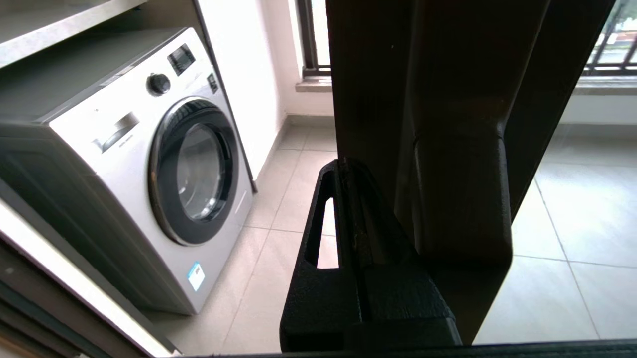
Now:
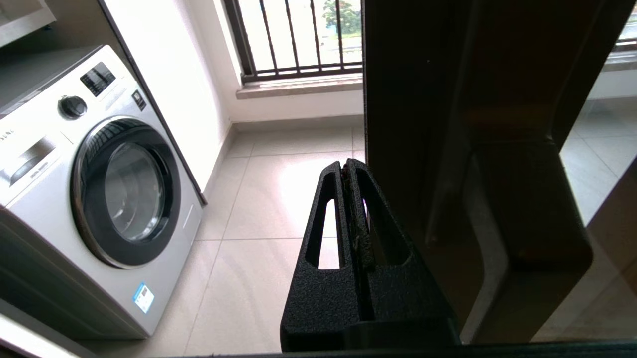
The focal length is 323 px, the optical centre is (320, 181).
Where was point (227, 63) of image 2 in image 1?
[291, 55]
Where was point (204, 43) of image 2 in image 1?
[271, 33]
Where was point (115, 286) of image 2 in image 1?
[174, 261]
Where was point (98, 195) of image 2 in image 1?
[170, 170]
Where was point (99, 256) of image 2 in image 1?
[165, 230]
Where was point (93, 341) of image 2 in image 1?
[144, 310]
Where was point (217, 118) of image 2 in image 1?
[275, 109]
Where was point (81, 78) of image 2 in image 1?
[168, 57]
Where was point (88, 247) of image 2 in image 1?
[157, 220]
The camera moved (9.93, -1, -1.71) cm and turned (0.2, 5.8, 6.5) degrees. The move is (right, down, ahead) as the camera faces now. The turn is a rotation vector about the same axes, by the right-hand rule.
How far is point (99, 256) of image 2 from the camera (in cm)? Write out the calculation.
Match in image 1: (165, 230)
Lens distortion: small
Without the rotation = (165, 230) rotated by (-0.2, -5.8, -6.5) degrees = (130, 254)
Parallax in x = 130 - 99 = 31 px
Pixels from centre = 130 - 320 = -190 px
Depth = (focal length · move right - pixels from centre · move ahead) / parallax = (323 · 9.93 - (-190) · (-1.71)) / 31 = (3207.39 - 324.9) / 31 = 2882.49 / 31 = 93.0 cm
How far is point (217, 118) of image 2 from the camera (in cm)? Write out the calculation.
Match in image 1: (275, 109)
Lens distortion: small
Without the rotation = (275, 109) rotated by (-0.2, -5.8, -6.5) degrees = (233, 116)
Parallax in x = 233 - 217 = 16 px
Pixels from centre = 233 - 320 = -87 px
Depth = (focal length · move right - pixels from centre · move ahead) / parallax = (323 · 9.93 - (-87) · (-1.71)) / 16 = (3207.39 - 148.77) / 16 = 3058.62 / 16 = 191.2 cm
